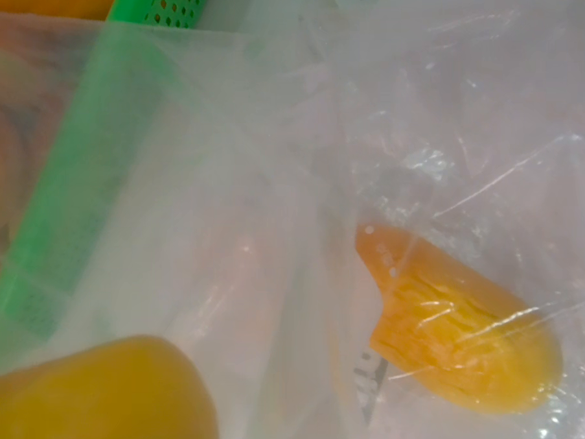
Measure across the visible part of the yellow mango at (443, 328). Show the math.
Physical span: about 5.9 cm
Edge pixels: (414, 377), (478, 273)
Apparent span = sqrt((478 - 414)^2 + (377 - 273)^2) = 122 px
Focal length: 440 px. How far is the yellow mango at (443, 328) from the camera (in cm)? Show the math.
Depth = focal length * physical span / apparent span = 440 * 5.9 / 122 = 21.3 cm
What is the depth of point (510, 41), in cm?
22.6
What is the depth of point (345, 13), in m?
0.251
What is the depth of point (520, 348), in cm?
20.5
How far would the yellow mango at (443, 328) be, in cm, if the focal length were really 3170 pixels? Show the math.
Depth = focal length * physical span / apparent span = 3170 * 5.9 / 122 = 153.3 cm
